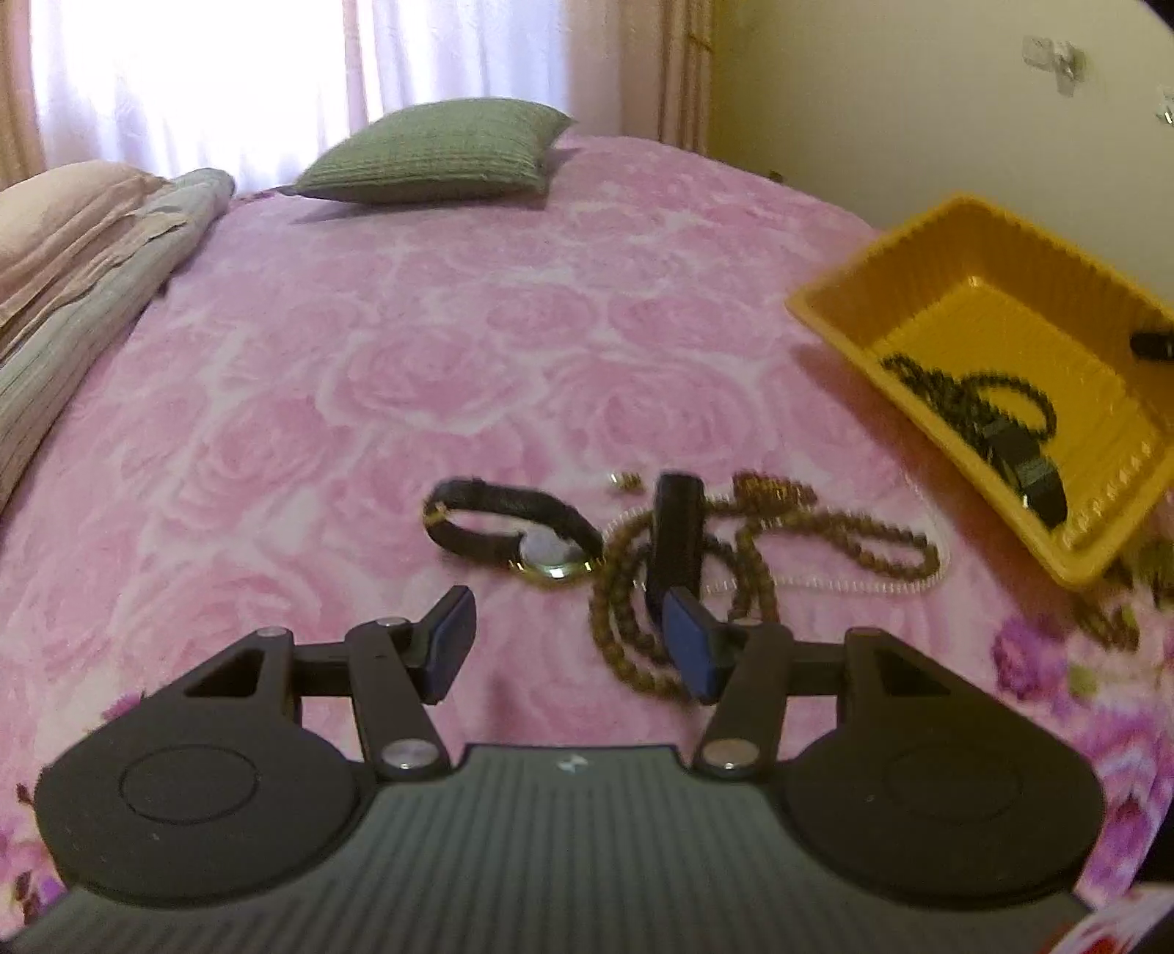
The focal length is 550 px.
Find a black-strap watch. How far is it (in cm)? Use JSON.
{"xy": [560, 548], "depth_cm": 23.1}
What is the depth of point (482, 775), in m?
0.056
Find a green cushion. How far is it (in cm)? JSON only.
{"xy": [458, 147], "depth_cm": 69.0}
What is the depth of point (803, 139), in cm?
156.8
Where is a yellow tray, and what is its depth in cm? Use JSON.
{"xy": [968, 289], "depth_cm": 33.1}
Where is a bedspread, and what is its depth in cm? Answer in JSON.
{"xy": [238, 472], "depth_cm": 27.7}
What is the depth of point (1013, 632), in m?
0.179
